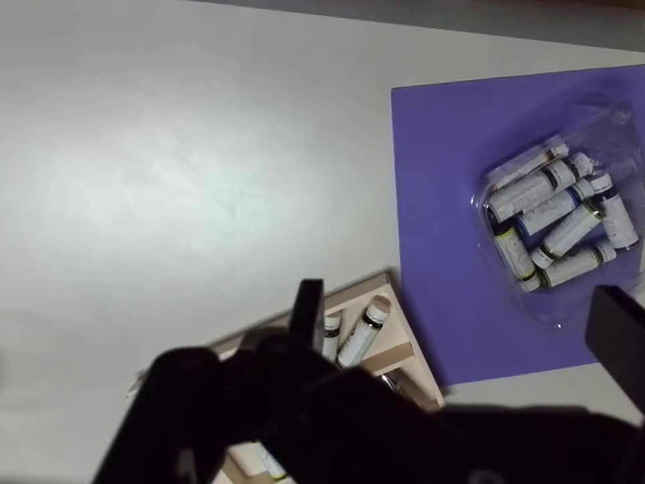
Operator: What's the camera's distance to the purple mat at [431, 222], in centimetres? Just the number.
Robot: 47.3
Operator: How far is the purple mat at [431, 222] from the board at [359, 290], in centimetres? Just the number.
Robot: 9.9
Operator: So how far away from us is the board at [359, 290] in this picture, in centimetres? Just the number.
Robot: 49.0
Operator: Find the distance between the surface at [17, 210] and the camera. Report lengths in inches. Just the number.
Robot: 17.9
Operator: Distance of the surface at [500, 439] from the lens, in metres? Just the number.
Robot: 0.085
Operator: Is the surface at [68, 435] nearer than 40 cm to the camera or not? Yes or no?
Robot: No
